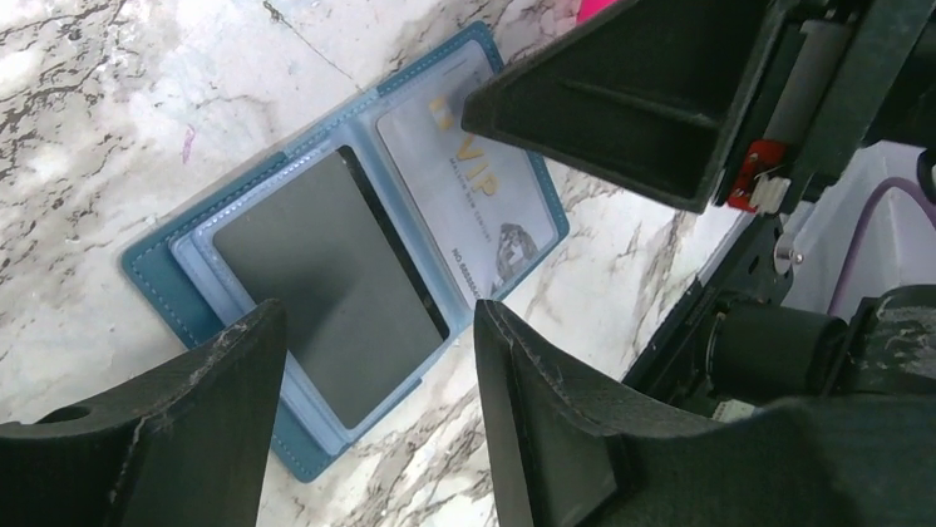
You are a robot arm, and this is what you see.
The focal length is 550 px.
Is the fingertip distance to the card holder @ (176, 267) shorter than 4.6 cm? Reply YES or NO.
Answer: NO
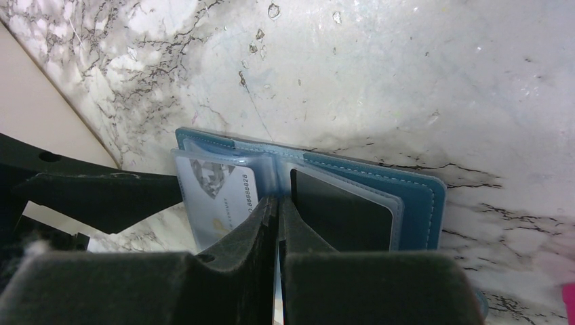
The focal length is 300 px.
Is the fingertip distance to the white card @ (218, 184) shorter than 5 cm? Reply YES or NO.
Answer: YES
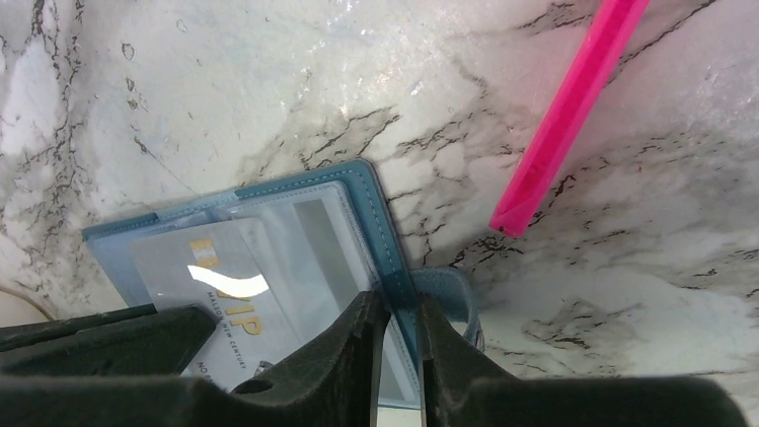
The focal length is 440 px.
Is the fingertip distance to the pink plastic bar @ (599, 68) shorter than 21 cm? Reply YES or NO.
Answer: YES
